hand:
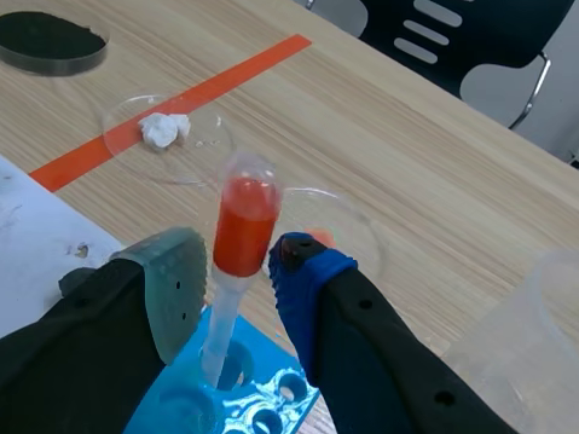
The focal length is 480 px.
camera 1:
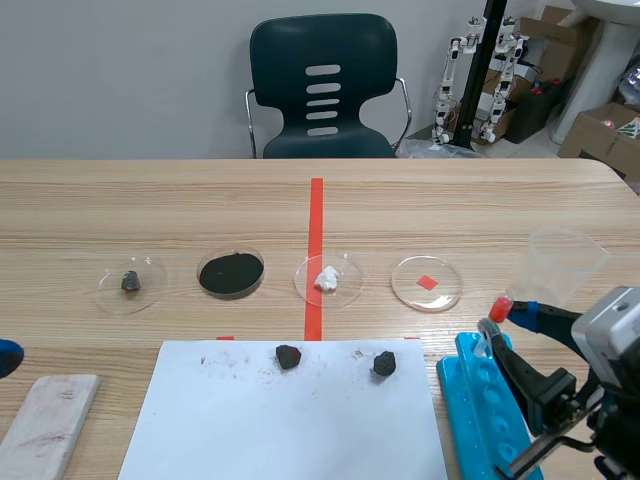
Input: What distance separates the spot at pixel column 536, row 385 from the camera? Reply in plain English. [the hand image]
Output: Approximately 8.0 inches.
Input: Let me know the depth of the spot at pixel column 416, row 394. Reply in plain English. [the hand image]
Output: Its depth is about 2.4 inches.
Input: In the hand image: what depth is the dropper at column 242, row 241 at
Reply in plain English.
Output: About 3.9 inches from the camera.
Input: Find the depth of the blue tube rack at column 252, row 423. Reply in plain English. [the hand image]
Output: Roughly 5.8 inches.
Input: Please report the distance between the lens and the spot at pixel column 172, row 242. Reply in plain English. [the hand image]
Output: It's 3.9 inches away.
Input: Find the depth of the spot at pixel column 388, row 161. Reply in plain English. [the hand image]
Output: 15.5 inches, roughly.
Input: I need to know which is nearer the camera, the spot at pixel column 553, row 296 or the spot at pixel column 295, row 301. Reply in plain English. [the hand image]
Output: the spot at pixel column 295, row 301
